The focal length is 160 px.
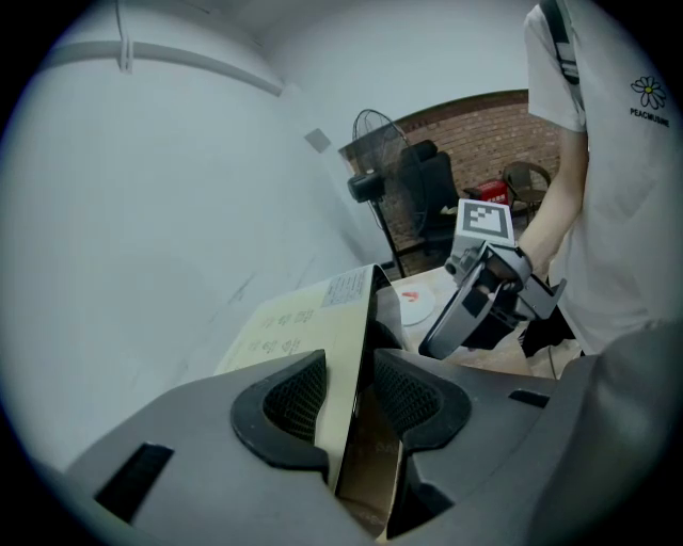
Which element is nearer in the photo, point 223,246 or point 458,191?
point 223,246

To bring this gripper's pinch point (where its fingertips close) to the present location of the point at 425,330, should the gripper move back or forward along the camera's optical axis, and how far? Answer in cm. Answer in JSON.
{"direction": "forward", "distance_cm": 24.6}

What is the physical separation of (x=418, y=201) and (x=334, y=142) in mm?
775

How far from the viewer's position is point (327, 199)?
101.2cm

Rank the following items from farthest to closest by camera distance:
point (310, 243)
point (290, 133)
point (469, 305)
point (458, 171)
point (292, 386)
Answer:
point (458, 171)
point (290, 133)
point (310, 243)
point (469, 305)
point (292, 386)

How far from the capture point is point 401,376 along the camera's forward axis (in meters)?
0.070

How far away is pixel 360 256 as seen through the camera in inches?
48.42

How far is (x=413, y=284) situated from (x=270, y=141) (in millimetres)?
948

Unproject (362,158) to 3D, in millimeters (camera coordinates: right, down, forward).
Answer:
(129, -865, 1087)

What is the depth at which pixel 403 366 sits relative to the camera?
7.2 centimetres

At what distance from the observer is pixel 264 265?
49.1 centimetres

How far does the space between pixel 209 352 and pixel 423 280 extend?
0.599 metres

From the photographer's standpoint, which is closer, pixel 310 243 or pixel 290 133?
pixel 310 243

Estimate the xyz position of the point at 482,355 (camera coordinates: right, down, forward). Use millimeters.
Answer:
(275, 170, 242)

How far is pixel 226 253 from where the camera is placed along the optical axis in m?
0.387

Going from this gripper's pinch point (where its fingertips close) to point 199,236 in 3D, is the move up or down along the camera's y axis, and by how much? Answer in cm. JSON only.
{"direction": "up", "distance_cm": 14.2}

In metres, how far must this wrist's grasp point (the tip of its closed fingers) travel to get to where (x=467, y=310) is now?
0.113

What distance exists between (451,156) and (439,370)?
146.8cm

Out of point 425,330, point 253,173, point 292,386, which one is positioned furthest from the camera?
point 253,173

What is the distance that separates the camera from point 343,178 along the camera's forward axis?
1167 mm

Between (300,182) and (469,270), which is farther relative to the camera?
(300,182)

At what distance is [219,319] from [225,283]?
9.5 centimetres

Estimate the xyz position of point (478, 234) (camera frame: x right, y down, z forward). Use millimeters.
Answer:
(143, -40, 142)

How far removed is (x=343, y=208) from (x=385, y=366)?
4.090ft

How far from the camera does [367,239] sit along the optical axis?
1.399 m

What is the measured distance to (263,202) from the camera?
1.799 feet

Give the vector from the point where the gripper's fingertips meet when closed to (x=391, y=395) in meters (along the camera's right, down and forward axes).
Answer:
(0.018, 0.018, -0.033)
